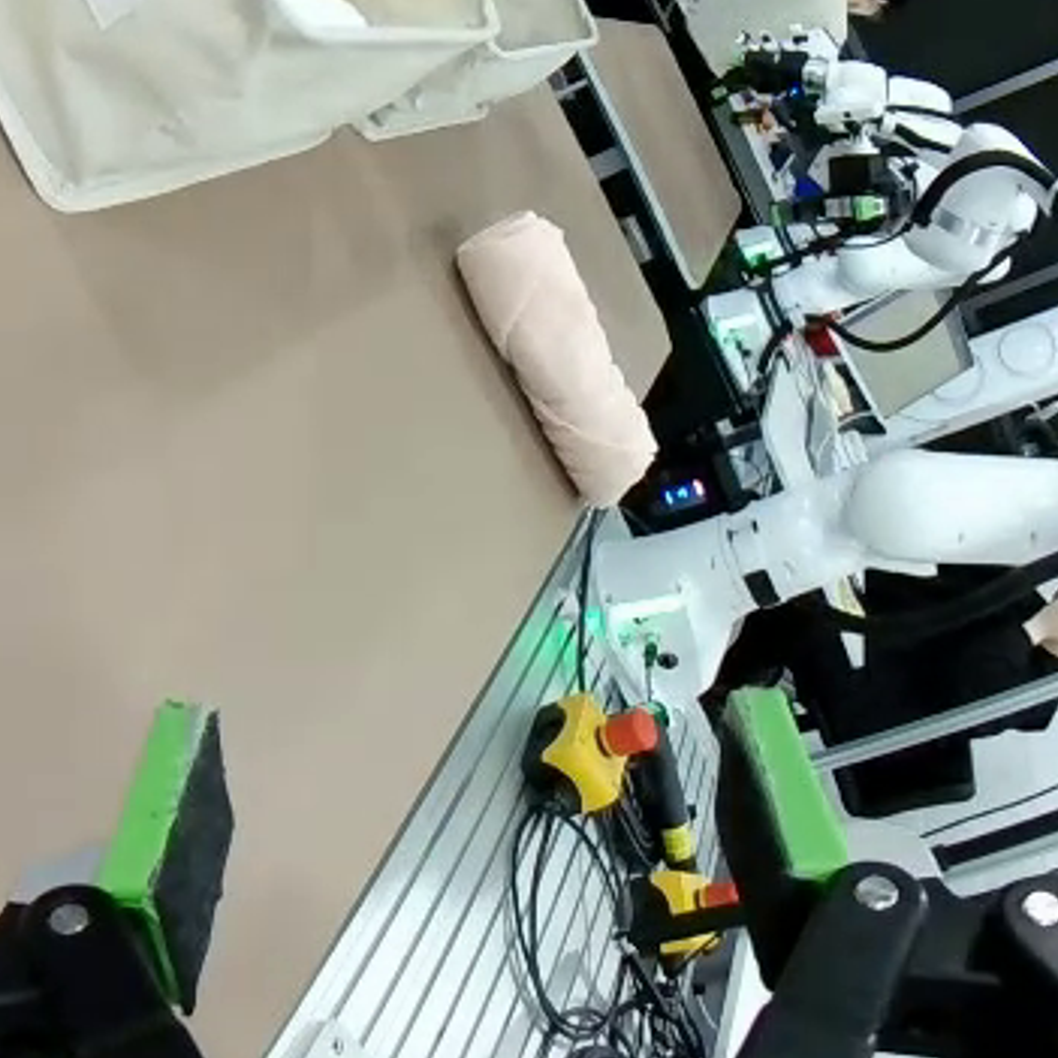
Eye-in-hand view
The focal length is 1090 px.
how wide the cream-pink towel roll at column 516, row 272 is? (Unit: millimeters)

66 millimeters.

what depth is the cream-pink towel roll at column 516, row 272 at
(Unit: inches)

29.4 inches.

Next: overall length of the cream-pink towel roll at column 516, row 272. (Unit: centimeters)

21.5 centimeters.

